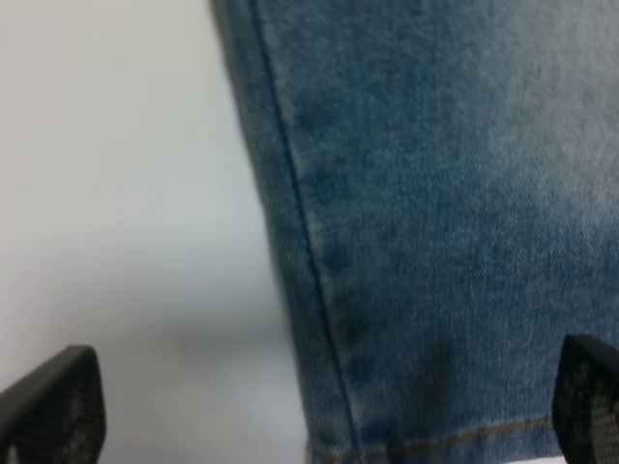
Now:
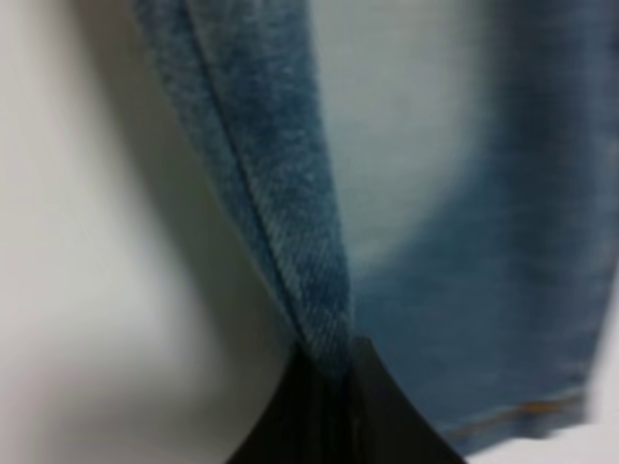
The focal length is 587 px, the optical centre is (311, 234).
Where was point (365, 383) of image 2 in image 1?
on the gripper
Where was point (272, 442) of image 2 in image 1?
on the gripper
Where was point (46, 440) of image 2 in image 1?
[198, 361]
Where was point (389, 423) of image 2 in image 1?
on the gripper
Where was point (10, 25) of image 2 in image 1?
out of view
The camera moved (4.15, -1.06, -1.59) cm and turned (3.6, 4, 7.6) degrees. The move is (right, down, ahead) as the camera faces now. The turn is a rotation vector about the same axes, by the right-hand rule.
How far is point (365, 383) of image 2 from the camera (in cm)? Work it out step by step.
Same point in image 1: it moves with the camera, so can't triangulate
Depth ≈ 9.7 cm
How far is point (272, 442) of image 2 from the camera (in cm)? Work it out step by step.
Same point in image 1: it moves with the camera, so can't triangulate
Depth ≈ 8.2 cm
